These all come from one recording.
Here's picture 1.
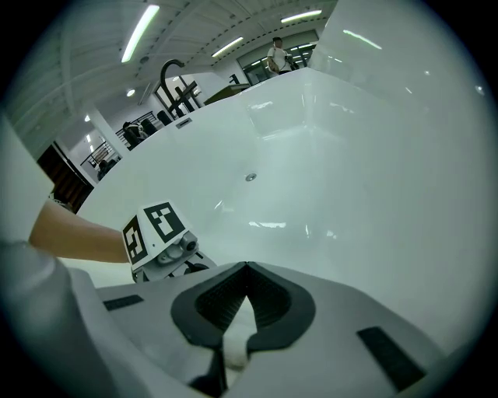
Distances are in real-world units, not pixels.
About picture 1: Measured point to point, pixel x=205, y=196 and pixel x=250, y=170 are 307 mm apart.
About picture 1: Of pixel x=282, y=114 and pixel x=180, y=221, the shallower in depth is pixel x=180, y=221.
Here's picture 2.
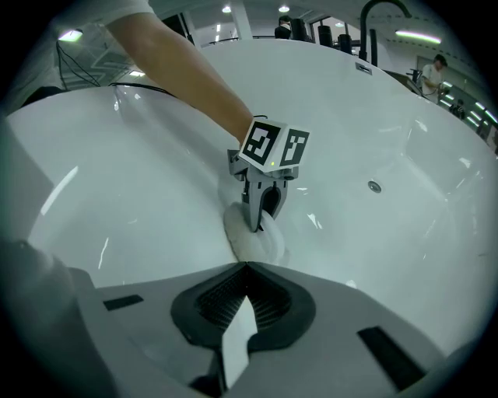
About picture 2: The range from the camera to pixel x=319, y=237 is 312 mm.
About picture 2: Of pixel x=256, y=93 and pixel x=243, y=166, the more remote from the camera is pixel x=256, y=93.
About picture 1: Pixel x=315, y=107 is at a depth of 593 mm.
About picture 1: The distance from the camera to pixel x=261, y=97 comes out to 708 mm.
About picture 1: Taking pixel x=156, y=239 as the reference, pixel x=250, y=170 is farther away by 552 mm.
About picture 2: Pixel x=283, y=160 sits 150 mm from the camera.
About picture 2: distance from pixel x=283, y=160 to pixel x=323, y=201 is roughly 286 mm
